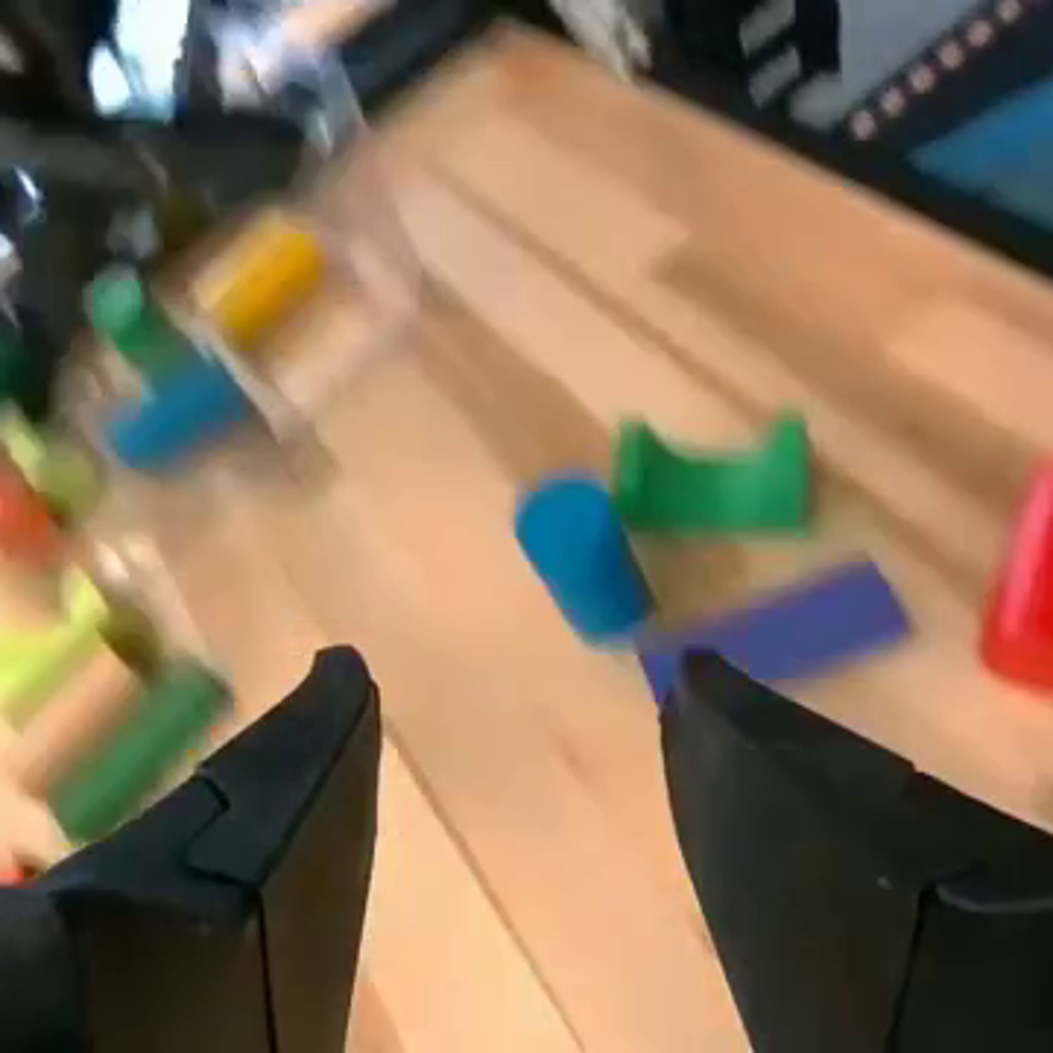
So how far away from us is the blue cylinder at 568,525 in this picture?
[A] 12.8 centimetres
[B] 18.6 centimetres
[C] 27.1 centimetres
C
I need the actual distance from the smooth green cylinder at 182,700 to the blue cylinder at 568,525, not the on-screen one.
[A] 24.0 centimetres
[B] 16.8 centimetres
B
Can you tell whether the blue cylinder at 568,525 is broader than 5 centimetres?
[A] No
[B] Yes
A
